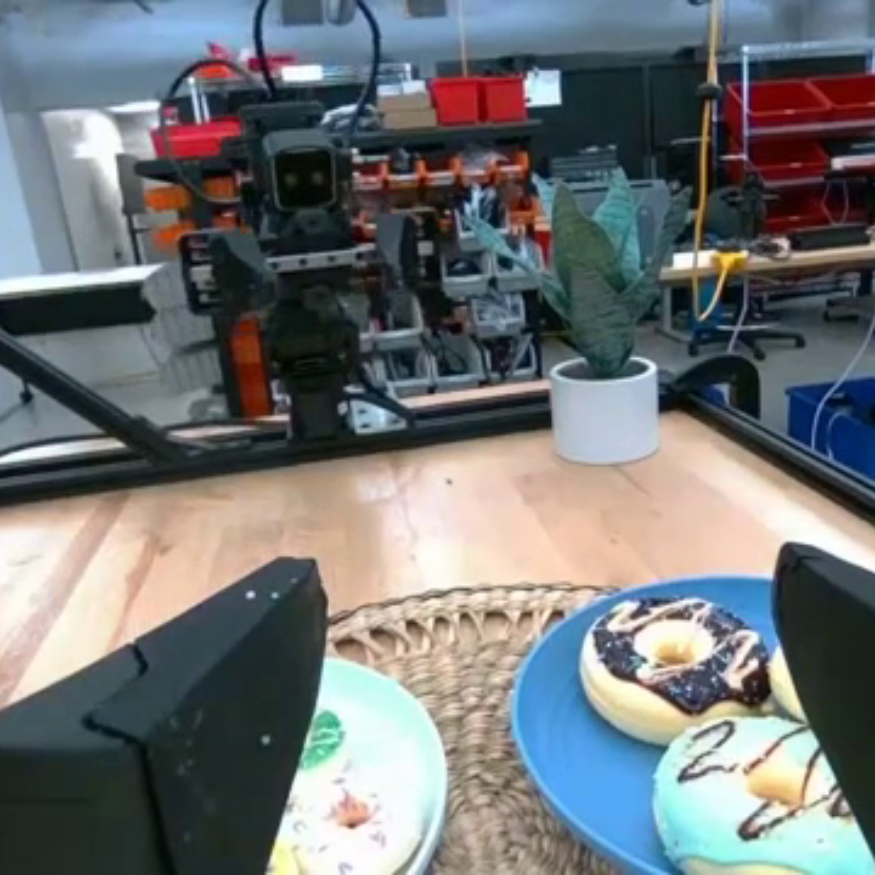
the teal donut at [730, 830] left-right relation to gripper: right
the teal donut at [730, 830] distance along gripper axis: 3.5 inches
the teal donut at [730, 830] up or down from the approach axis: down
